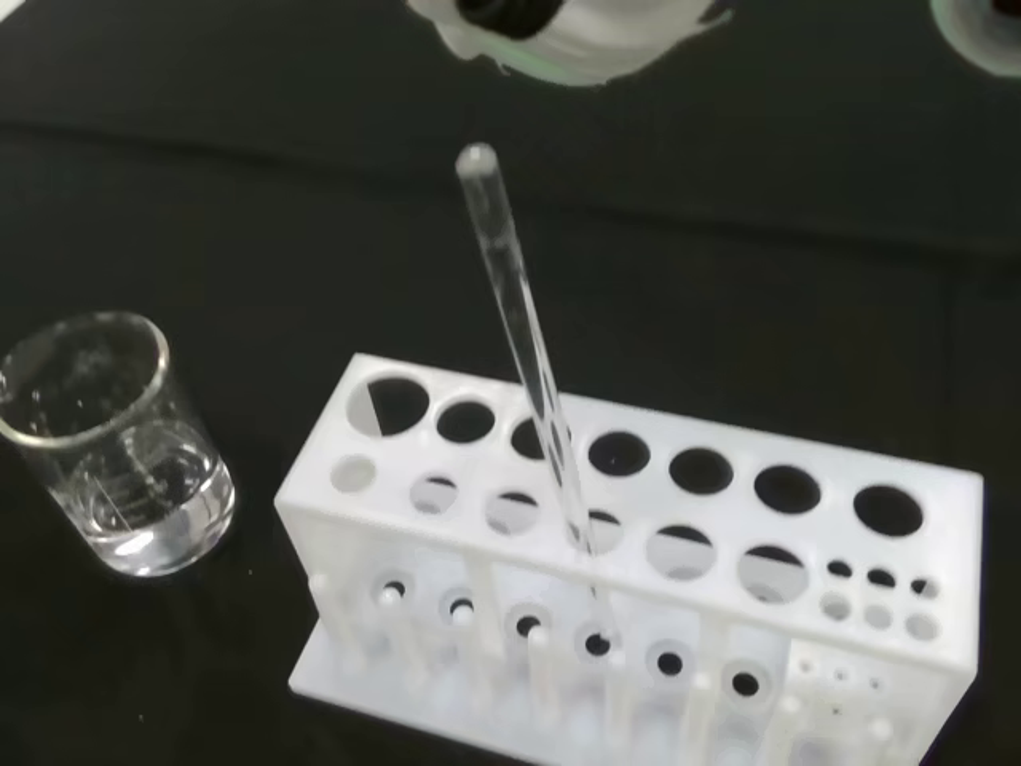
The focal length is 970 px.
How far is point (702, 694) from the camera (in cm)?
31.8
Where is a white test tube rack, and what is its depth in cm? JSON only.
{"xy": [487, 655], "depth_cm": 36.2}
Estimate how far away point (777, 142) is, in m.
0.588
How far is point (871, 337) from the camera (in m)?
0.482
